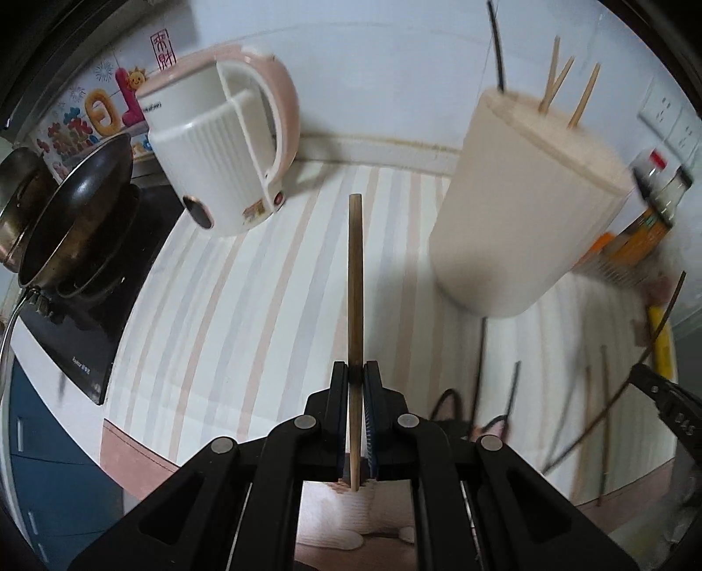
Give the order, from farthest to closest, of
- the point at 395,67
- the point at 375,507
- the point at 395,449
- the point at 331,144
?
the point at 331,144 → the point at 395,67 → the point at 375,507 → the point at 395,449

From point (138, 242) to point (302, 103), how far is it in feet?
1.057

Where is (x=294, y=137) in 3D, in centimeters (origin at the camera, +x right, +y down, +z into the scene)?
(-5.7, -15.8, 22.8)

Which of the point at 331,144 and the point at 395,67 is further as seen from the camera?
the point at 331,144

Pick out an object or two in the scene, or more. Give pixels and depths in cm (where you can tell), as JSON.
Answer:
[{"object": "dark pan", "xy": [74, 211]}, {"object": "cream utensil holder", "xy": [526, 202], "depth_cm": 13.4}, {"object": "wooden chopstick", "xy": [355, 281], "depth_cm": 11.7}, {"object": "striped mat", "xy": [245, 307], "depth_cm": 27.3}, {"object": "pink-and-white kettle", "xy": [228, 145], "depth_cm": 21.5}]

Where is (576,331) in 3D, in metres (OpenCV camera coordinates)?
(0.279, 0.042, 0.245)

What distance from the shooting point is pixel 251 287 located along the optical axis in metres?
0.284

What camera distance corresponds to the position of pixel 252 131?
0.715 feet

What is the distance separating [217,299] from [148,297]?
0.116m

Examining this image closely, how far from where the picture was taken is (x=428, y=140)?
322mm

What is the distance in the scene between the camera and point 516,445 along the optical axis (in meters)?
0.200

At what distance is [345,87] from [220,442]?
375 mm

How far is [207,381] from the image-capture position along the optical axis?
0.239m

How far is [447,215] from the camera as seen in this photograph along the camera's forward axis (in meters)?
0.226

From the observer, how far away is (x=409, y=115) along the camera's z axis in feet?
0.959

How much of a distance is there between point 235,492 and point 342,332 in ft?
0.688

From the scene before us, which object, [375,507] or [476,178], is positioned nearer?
[476,178]

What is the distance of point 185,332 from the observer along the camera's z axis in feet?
0.857
